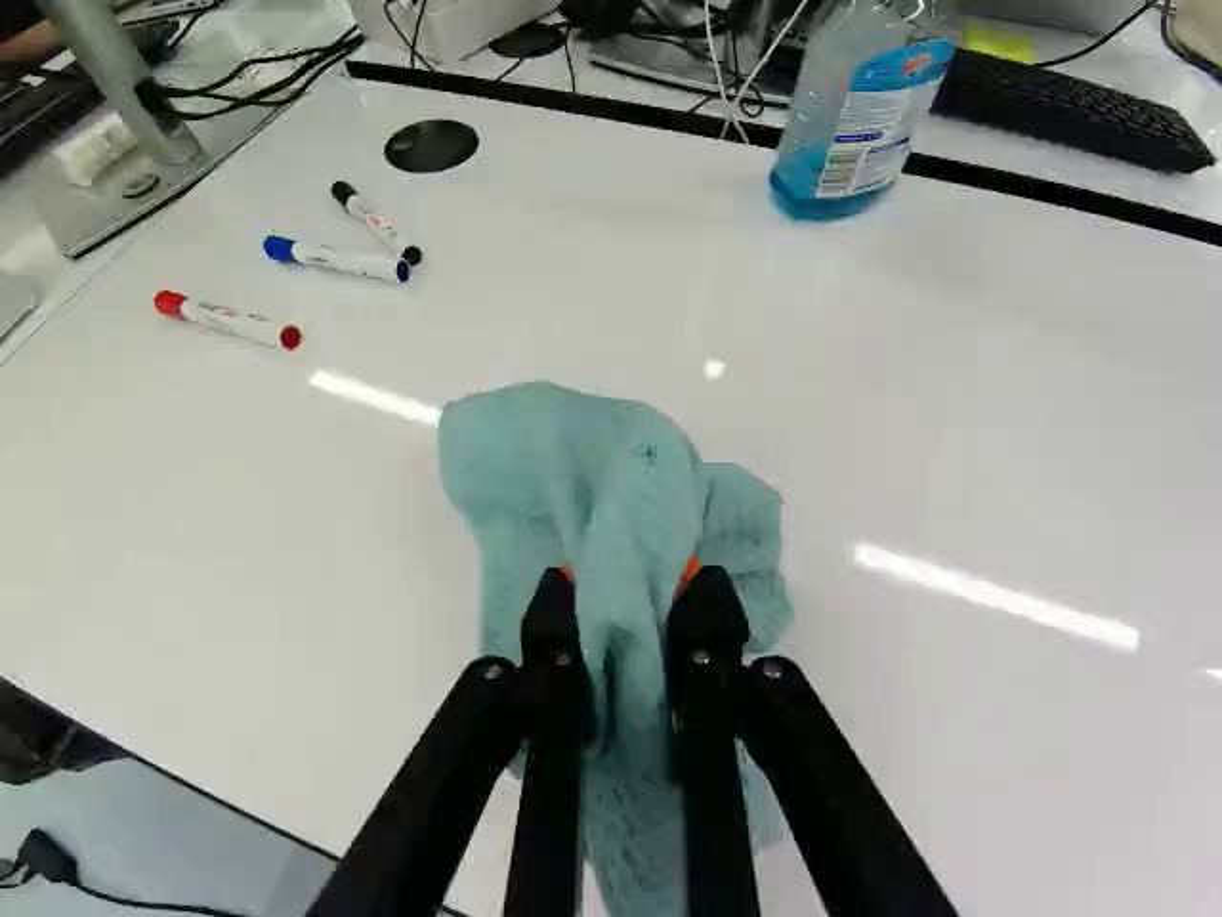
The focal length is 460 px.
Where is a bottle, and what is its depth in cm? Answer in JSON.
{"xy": [867, 109], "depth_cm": 31.4}
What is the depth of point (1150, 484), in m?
0.277
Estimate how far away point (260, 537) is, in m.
0.264
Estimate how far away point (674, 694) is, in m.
0.119
